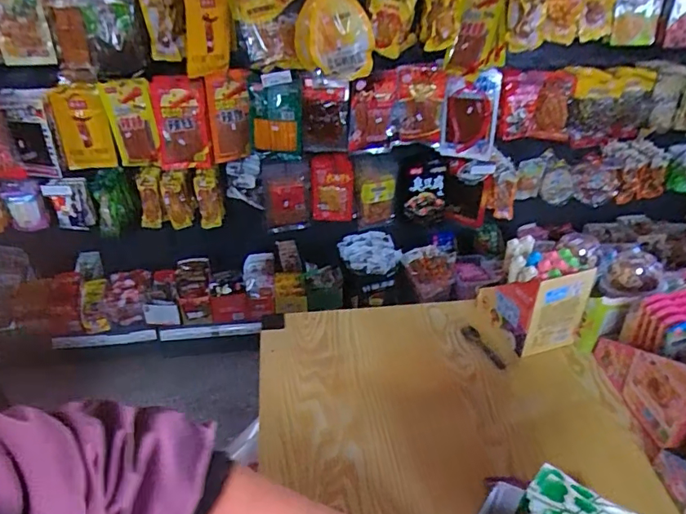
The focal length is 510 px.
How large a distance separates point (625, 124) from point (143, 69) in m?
1.699

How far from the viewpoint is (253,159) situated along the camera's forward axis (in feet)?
5.730

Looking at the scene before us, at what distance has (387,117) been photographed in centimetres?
170.1

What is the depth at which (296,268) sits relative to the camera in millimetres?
2017

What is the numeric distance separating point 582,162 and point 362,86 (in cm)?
91.0

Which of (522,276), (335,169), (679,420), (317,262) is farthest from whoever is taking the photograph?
(317,262)

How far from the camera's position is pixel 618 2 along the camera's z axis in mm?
1615

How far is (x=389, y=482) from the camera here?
0.689 metres

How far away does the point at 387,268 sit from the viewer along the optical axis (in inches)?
76.74

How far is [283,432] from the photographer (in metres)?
0.764

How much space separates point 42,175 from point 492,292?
5.045 ft

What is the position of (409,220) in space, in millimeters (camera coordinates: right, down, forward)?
(256, -140, 1975)

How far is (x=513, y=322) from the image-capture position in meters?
0.842

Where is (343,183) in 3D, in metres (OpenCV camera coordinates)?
(0.001, -0.261, 1.837)

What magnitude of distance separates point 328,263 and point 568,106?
102.9cm

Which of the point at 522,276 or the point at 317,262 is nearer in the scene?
the point at 522,276

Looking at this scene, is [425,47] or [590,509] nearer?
[590,509]

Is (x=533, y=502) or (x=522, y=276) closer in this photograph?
(x=533, y=502)

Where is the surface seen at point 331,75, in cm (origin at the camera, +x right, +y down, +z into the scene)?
(-3.4, -55.6, 157.3)

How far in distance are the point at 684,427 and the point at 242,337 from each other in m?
1.577

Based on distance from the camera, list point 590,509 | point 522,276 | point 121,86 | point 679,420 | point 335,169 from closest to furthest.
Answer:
point 590,509
point 679,420
point 522,276
point 121,86
point 335,169

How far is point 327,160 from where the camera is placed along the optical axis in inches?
69.73

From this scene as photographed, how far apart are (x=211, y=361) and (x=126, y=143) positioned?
0.874 m
